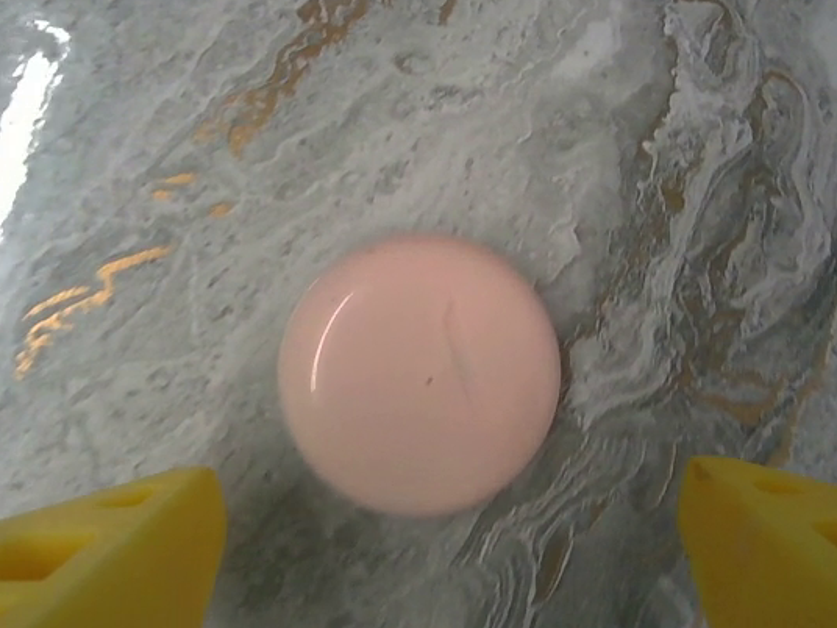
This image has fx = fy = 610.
### Could you tell me whether the pink disc would fit into a gap 9 centimetres wide?
yes

